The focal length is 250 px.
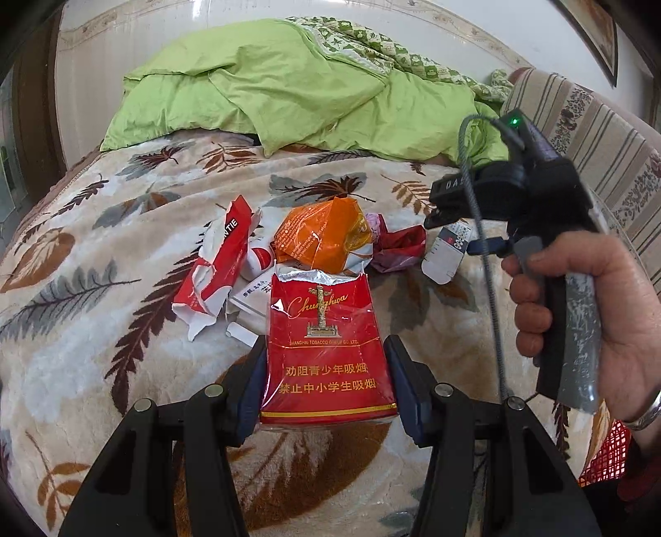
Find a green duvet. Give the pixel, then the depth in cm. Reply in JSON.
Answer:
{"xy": [288, 91], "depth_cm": 38.3}

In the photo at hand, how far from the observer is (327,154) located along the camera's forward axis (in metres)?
0.45

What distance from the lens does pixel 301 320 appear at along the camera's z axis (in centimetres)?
11.6

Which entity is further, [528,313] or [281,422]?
[528,313]

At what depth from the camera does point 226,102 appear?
37.4 cm

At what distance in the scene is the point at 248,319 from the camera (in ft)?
0.55

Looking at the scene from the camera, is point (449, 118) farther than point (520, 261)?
Yes

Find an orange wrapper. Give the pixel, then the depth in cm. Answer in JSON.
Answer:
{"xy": [326, 240], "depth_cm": 16.8}

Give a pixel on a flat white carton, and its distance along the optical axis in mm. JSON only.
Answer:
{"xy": [251, 298], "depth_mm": 162}

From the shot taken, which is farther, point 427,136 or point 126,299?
point 427,136

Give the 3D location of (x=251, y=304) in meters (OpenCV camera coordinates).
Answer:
(-0.050, 0.019, 0.157)

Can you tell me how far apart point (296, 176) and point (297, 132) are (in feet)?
0.47

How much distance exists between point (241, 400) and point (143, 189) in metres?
0.38

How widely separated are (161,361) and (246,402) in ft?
0.36

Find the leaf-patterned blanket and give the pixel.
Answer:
[103,331]

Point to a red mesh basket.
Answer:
(607, 450)

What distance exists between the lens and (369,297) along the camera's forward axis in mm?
130

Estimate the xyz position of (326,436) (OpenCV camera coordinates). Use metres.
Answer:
(-0.002, 0.094, 0.128)

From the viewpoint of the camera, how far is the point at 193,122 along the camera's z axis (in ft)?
1.25

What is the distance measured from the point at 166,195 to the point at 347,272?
0.872 feet

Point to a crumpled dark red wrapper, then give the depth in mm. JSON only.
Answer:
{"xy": [396, 248], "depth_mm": 225}

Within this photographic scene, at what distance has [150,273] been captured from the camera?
19.1 centimetres

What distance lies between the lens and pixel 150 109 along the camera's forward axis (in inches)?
14.27
